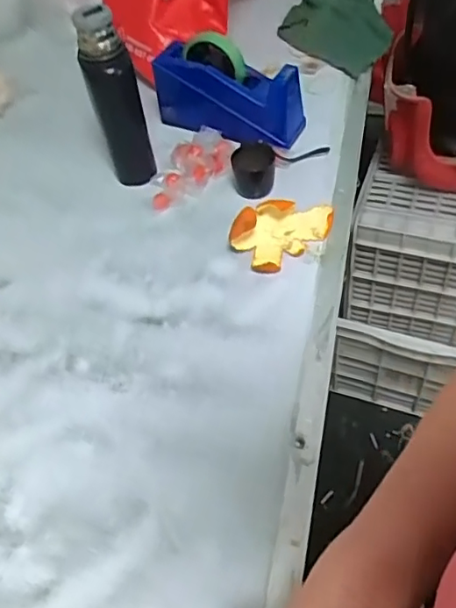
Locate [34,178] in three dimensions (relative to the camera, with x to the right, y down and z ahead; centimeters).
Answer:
(-26.8, -17.4, 78.2)

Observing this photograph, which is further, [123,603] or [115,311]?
[115,311]

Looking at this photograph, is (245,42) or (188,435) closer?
(188,435)

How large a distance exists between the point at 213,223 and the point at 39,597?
1.378 feet

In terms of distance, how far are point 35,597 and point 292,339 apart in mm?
311

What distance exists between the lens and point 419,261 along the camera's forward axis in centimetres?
86.7

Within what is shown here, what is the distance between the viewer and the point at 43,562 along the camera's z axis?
0.459 metres

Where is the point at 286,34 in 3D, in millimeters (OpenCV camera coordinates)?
(98, -452, 924)

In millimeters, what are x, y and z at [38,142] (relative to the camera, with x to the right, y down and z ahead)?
(-276, -235, 819)

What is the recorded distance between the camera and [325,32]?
912 millimetres

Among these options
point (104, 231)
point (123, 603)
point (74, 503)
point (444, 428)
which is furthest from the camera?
point (104, 231)

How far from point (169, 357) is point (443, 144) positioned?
0.590 m

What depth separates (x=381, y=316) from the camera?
3.315 ft

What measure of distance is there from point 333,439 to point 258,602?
0.723 metres

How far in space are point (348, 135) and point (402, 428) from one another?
0.630 meters

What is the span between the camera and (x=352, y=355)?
1.095 metres

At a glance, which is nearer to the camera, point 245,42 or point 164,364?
point 164,364

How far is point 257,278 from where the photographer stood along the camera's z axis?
619 mm

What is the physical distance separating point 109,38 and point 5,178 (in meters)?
0.276

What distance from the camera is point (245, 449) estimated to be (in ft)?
1.634

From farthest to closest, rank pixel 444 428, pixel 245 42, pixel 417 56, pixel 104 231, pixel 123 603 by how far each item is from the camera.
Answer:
pixel 245 42, pixel 417 56, pixel 104 231, pixel 123 603, pixel 444 428

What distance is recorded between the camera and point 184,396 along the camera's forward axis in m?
0.540

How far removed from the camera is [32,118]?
0.850m
